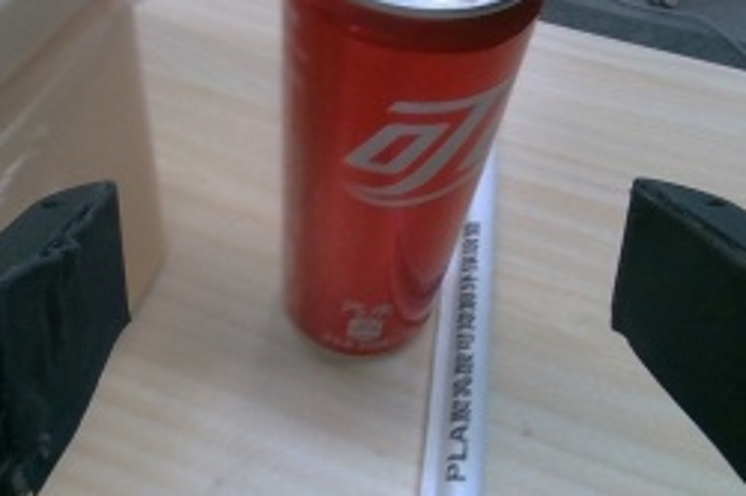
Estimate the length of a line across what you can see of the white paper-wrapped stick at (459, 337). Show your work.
True size ≈ 1.9 cm
Edges: (433, 336), (486, 339)
Size in pixels = √((486 − 433)² + (339 − 336)²) = 53 px
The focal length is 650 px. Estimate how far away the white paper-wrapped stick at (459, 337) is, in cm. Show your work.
Depth = focal length × true size ÷ size in pixels = 650 × 1.9 ÷ 53 = 23.3 cm
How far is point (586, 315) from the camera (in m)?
0.24
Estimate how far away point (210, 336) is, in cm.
23.2
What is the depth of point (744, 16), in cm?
143.0
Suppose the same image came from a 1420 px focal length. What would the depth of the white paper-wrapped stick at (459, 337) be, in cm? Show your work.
Depth = focal length × true size ÷ size in pixels = 1420 × 1.9 ÷ 53 = 50.9 cm
